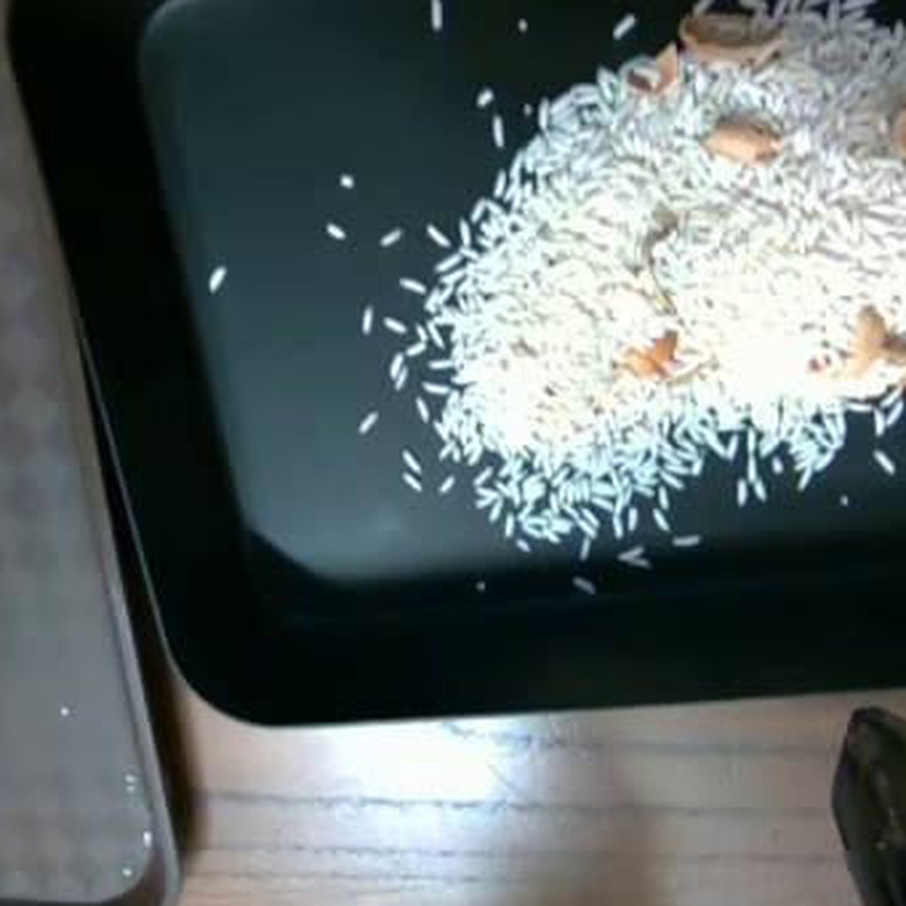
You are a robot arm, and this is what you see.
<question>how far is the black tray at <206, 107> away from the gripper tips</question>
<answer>17.9 centimetres.</answer>
